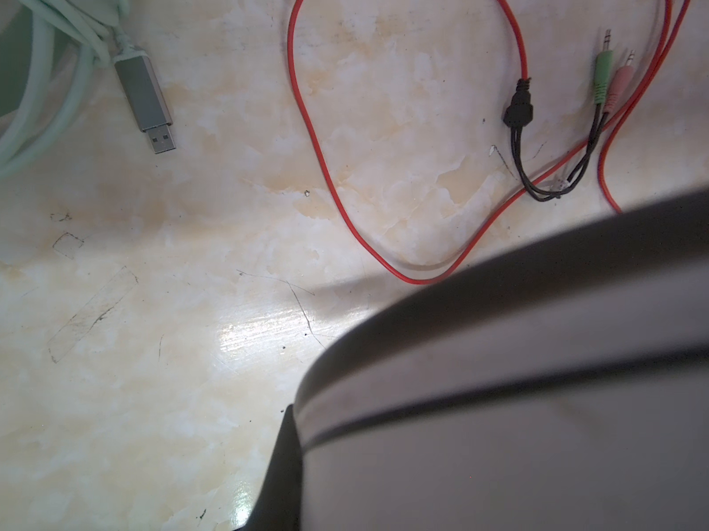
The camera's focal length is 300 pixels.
I'm curious how wide the grey USB plug is. Say it as you would aloud.

two centimetres

How far does the grey USB plug lie from the point of view of this shot? Say it as you would aloud.

sixteen centimetres

